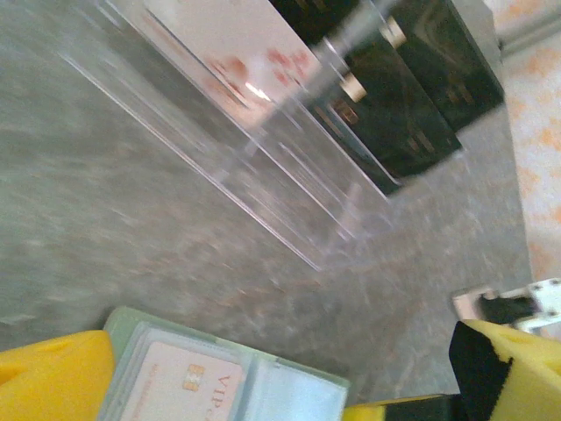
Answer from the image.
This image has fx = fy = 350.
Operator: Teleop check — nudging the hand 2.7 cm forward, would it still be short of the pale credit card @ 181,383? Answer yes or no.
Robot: Yes.
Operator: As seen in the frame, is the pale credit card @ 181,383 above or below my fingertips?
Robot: In the frame, the pale credit card @ 181,383 is below the fingertips.
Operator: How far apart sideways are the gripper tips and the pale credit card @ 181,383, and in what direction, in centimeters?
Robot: It comes to 4.7 cm to the left.
